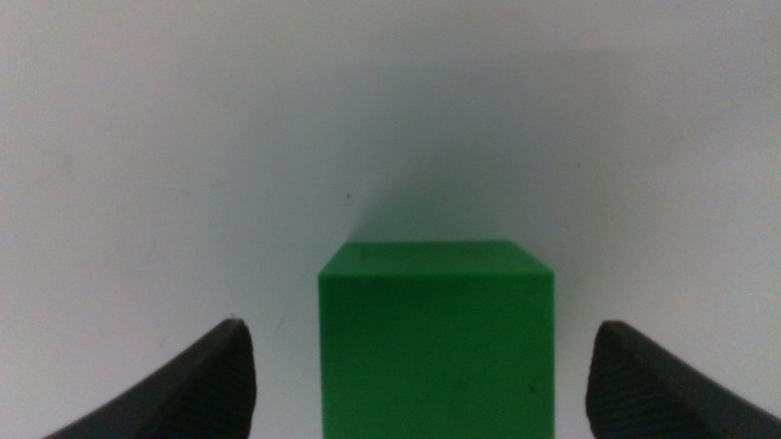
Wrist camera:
**Find the offset of the green cube from the fingertip point, expressed in the gripper frame.**
right by 0.2 inches, up by 0.6 inches, forward by 0.1 inches

